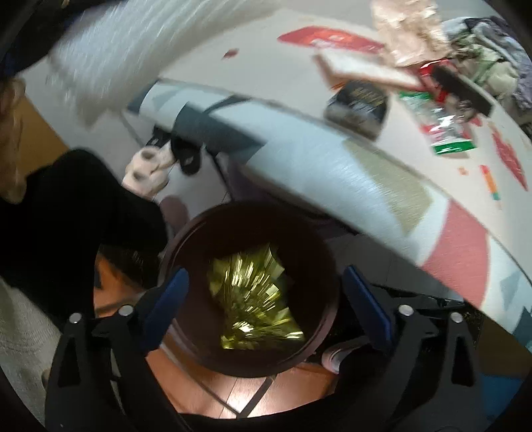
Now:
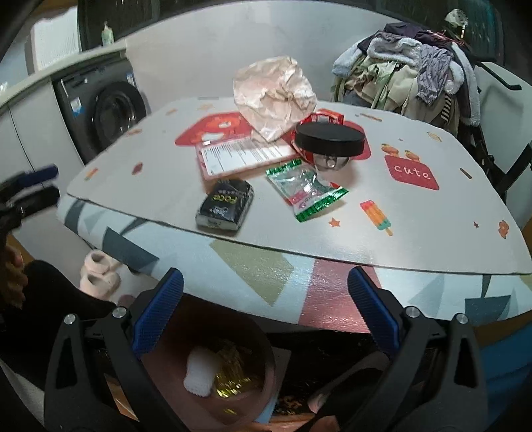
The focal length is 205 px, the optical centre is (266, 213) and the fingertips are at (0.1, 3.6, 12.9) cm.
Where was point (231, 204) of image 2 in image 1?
[376, 105]
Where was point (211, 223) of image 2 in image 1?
[351, 118]
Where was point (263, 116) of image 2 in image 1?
[396, 40]
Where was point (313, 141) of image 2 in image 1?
[452, 82]
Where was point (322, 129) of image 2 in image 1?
[457, 77]
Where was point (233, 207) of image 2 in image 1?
[378, 109]
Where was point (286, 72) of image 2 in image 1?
[424, 10]
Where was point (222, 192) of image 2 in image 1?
[363, 90]
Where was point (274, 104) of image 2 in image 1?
[408, 33]
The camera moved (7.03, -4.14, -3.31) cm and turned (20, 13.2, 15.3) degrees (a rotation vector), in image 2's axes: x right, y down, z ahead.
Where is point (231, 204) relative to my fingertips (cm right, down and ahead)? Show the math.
Same point in image 1: (376, 105)
Lens distortion: too large to triangulate
Estimated depth: about 20.8 cm
Right of the camera = (x - centre x) * depth / focal length = (231 - 266) * 20.8 / 205 = -3.6 cm
Down from the camera = (y - centre y) * depth / focal length = (204 - 213) * 20.8 / 205 = -0.9 cm
From the fingertips = (right, down, depth) - fingertips = (-3.6, -0.9, 20.8) - (0.1, 3.6, 12.9) = (-3.7, -4.5, 7.9) cm
Between the fingers? no
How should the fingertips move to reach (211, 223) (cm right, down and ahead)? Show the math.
Same point in image 1: (351, 118)
Lens distortion: too large to triangulate
Estimated depth: about 20.2 cm
Right of the camera = (x - centre x) * depth / focal length = (211 - 266) * 20.2 / 205 = -5.4 cm
Down from the camera = (y - centre y) * depth / focal length = (223 - 213) * 20.2 / 205 = 1.0 cm
From the fingertips = (right, down, depth) - fingertips = (-5.4, 1.0, 20.2) - (0.1, 3.6, 12.9) = (-5.5, -2.6, 7.3) cm
Between the fingers? no
